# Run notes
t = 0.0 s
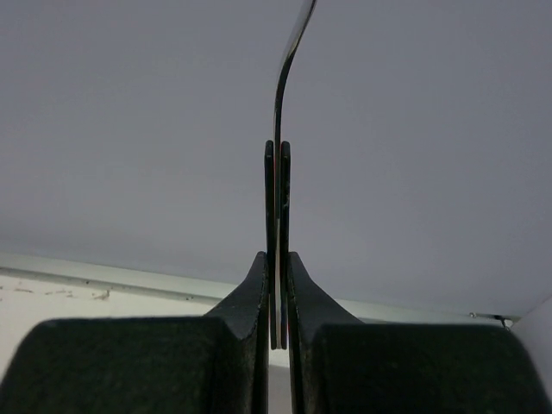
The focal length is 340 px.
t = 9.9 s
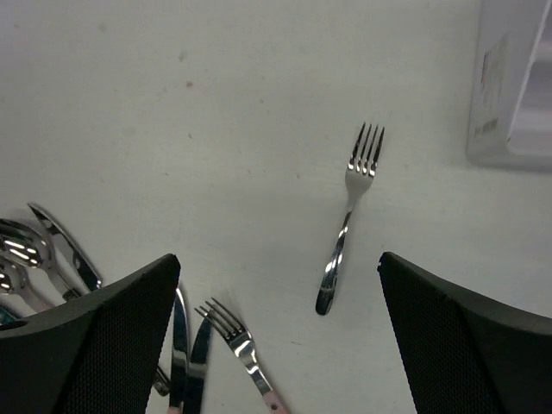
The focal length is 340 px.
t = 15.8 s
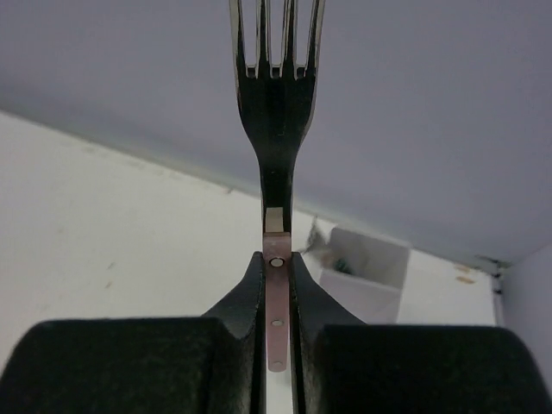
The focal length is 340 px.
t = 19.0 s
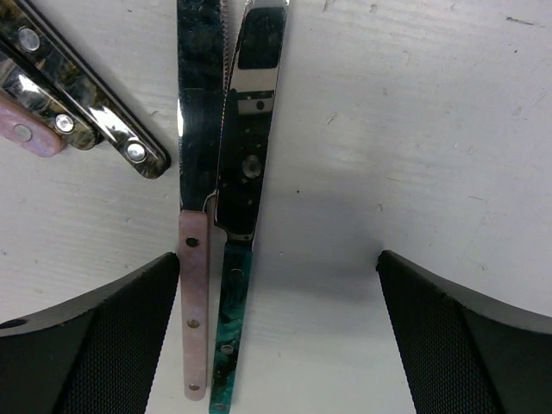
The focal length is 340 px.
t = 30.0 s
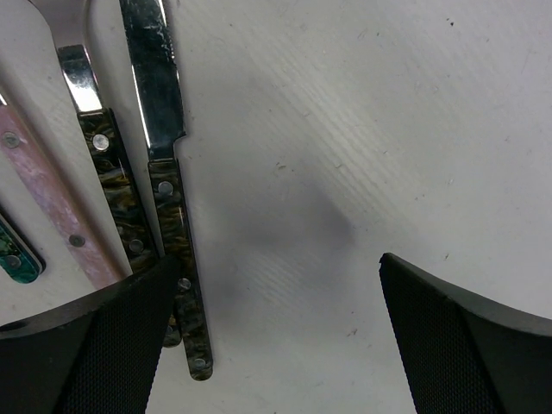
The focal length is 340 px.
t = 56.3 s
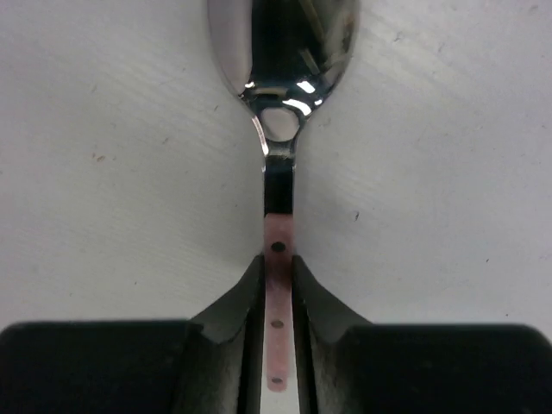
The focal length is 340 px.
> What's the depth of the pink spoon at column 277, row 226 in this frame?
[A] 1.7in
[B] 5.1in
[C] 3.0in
B
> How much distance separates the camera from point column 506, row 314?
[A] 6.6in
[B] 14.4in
A
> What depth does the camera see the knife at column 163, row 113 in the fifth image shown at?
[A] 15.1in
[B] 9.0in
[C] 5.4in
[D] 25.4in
C
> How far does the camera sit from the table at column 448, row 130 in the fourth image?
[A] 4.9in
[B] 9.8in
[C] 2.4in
A
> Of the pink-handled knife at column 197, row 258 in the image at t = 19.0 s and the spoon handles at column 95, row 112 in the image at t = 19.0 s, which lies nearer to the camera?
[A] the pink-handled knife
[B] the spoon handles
B
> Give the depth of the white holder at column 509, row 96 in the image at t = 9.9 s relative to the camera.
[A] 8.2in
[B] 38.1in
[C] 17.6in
A
